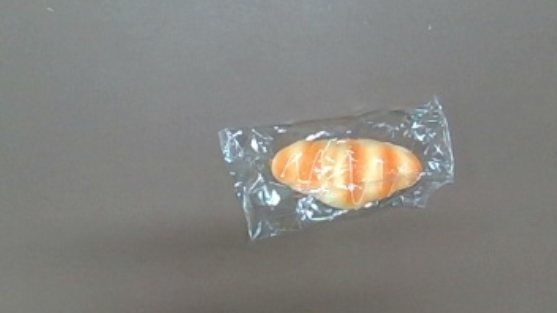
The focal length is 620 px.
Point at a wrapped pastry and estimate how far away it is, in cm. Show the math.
Pixel: (342, 165)
Edge pixels: (236, 185), (452, 152)
Size in pixels = √((452 - 236)² + (185 - 152)²) = 219 px
Actual size ≈ 19.9 cm
Distance from the camera = focal length × actual size / size in pixels = 620 × 19.9 / 219 = 56.3 cm
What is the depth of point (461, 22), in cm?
53.5
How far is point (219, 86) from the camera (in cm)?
54.3
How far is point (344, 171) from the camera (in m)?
0.552
